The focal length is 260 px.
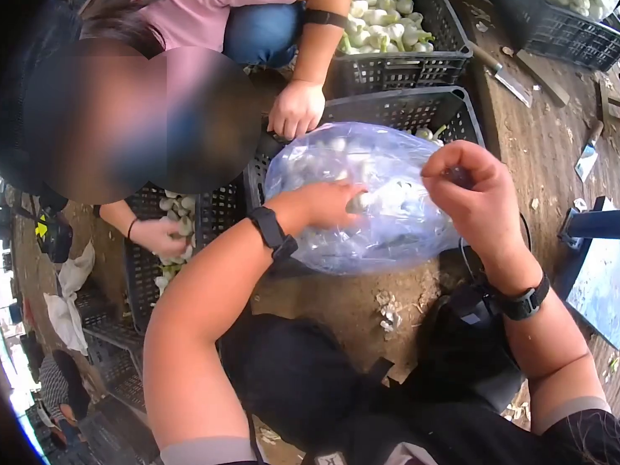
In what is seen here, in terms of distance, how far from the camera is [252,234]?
0.28m

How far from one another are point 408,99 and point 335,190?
0.753ft

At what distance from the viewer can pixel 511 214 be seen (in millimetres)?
156

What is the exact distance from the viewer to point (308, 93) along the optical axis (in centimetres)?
39.5

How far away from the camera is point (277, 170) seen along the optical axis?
1.238ft

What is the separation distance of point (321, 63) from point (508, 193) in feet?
1.20

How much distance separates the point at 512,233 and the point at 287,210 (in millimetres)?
238

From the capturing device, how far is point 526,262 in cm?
15.9

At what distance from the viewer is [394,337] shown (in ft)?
2.06

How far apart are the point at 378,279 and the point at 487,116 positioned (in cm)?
51.8

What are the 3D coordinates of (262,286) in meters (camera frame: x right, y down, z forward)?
(-0.133, 0.145, 0.690)

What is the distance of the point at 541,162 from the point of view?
1.398 ft

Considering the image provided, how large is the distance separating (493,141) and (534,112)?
174mm

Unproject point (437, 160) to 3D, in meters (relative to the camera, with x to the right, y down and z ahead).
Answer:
(0.100, -0.059, 0.183)

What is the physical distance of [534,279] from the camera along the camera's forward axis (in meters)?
0.16

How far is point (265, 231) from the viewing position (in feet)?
0.91

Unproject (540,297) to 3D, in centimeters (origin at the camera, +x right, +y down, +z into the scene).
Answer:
(20.9, 6.3, 16.0)

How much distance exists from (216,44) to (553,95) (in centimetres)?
85.3
